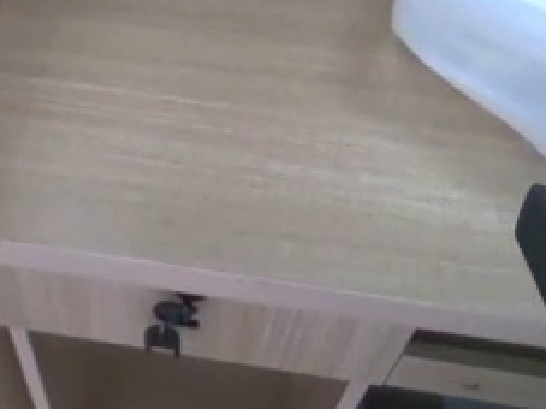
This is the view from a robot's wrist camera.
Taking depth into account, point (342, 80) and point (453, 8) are 86 millimetres apart.
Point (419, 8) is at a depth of 507 millimetres.
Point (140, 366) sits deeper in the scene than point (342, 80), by 427 millimetres.
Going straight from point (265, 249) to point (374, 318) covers 75 millimetres.
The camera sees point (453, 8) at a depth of 493 millimetres.
